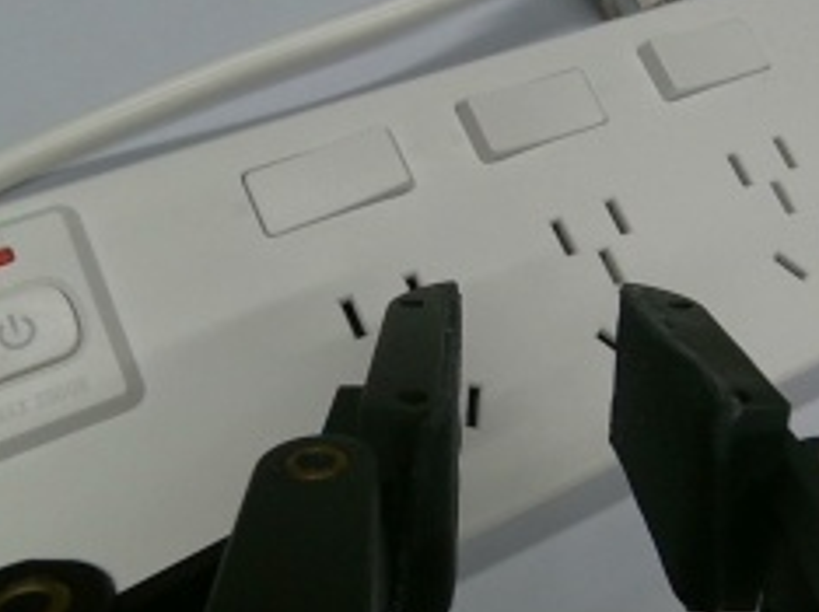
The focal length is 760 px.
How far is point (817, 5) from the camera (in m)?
0.177
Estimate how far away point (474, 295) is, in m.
0.142
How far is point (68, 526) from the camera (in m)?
0.119
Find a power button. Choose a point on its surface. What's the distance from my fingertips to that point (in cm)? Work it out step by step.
Where the fingertips would meet: at (554, 356), depth ≈ 11.2 cm
Power button: at (15, 333), depth ≈ 12.2 cm
Forward = object depth - fingertip depth = 12.2 - 11.2 = 1.0 cm
Right of the fingertips ≈ -8.6 cm
Down from the fingertips ≈ -0.3 cm
Straight-line distance = √(forward² + right² + down²) = √(1.0² + (-8.6)² + (-0.3)²) = 8.7 cm
